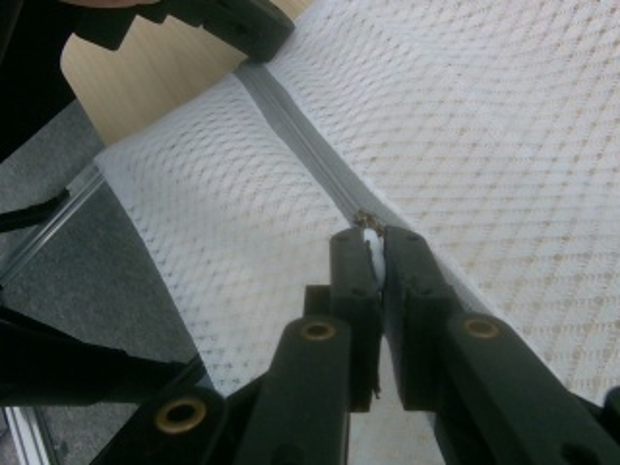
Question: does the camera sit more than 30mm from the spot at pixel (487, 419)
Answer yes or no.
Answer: Yes.

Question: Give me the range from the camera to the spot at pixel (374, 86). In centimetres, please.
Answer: Around 19.3cm.

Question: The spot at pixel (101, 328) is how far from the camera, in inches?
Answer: Maybe 43.4in.

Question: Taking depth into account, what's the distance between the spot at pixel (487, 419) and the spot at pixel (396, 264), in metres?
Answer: Somewhere around 0.038m.

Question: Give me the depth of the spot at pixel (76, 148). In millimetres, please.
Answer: Somewhere near 1343mm.

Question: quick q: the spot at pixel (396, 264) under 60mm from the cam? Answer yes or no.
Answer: No.

